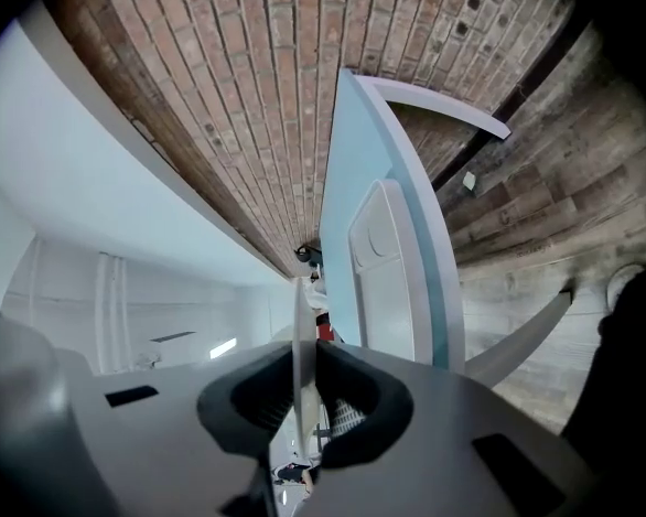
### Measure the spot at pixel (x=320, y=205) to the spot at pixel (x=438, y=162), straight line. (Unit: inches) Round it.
Looks like 30 in.

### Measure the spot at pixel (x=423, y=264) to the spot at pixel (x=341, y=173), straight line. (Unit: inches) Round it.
Looks like 17 in.

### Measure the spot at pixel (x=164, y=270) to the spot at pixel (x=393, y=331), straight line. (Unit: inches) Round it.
Looks like 110 in.

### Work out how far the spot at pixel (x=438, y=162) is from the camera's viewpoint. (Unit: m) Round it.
Around 0.75 m.

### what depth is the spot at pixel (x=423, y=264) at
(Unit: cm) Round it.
About 20 cm from the camera.

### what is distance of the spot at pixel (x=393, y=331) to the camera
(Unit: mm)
Close to 246 mm.

